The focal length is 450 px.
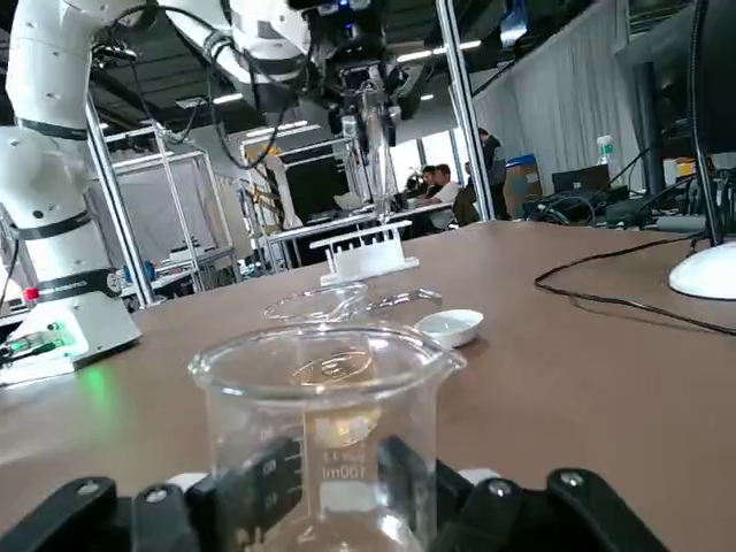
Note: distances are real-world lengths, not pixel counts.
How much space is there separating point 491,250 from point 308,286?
0.42 meters

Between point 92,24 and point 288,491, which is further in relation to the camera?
point 92,24

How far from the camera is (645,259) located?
23.37 inches

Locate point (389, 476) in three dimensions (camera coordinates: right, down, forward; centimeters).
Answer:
(0.5, 5.3, 11.9)

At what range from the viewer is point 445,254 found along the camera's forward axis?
1.01 m

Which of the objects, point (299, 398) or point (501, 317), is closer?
point (299, 398)

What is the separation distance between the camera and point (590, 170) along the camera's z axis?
49.36 inches

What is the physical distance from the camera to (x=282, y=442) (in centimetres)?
11.4

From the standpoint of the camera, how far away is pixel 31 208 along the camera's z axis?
710 mm

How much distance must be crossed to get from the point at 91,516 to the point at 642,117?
1.28m

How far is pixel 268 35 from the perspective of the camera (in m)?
0.47

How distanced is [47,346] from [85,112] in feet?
1.42

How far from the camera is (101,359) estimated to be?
2.574ft

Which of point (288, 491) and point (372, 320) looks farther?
point (372, 320)

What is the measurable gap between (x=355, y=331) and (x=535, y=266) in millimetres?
593

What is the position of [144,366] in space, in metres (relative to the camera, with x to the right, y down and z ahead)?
(-0.337, 0.132, 0.663)

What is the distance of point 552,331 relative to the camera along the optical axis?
42.2cm

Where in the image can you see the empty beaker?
[329, 414]
